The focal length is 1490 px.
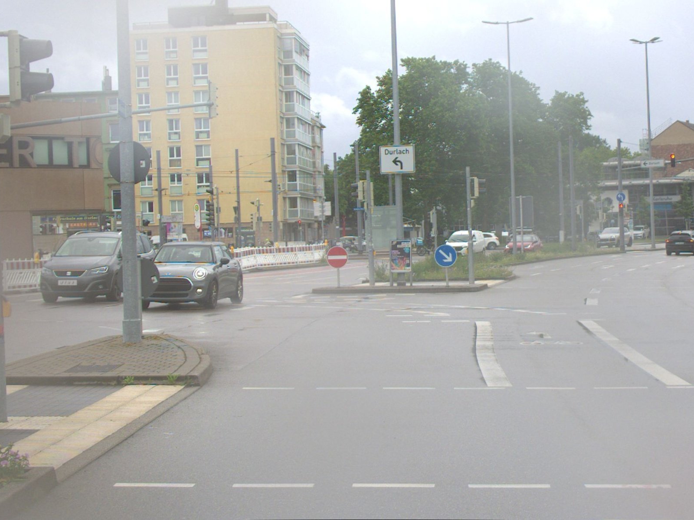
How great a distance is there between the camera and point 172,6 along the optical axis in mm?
12261

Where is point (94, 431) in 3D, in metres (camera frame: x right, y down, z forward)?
(-2.00, 1.35, 11.78)

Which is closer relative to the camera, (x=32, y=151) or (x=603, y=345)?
(x=603, y=345)

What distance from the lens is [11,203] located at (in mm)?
62369

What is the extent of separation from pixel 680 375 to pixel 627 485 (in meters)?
7.39

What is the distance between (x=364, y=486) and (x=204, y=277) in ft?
76.0

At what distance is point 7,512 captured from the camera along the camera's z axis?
781 centimetres

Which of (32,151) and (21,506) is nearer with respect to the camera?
(21,506)

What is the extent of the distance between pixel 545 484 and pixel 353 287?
3050cm

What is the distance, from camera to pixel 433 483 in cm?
934

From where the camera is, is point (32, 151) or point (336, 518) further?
point (32, 151)

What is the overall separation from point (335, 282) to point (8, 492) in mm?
31526

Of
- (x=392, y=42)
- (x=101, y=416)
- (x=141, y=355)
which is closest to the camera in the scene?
(x=101, y=416)

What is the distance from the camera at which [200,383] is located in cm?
1511

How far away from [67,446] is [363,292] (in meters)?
29.2

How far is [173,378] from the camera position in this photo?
49.8ft

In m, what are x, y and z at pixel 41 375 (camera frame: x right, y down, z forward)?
(-3.15, 1.19, 15.40)

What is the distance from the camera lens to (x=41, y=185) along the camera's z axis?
63.2 meters

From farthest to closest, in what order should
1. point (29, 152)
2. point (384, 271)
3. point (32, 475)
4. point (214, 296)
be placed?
point (29, 152)
point (384, 271)
point (214, 296)
point (32, 475)

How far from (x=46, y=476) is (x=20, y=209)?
55.1 metres

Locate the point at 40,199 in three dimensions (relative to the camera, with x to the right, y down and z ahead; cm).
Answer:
(-1300, -253, 6321)

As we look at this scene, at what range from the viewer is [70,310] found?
99.2 ft

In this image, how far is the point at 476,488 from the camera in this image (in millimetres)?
9073
